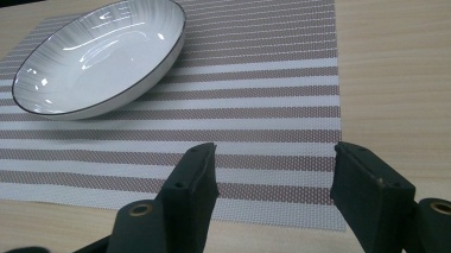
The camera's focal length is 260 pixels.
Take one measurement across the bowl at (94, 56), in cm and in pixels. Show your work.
Actual span ≈ 17.2 cm
Edge pixels: (16, 100), (184, 23)
Span in pixels = sqrt((184 - 16)^2 + (100 - 23)^2) = 185 px
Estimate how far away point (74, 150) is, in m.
0.227
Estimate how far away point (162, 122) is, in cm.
22.5
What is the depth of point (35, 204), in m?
0.203
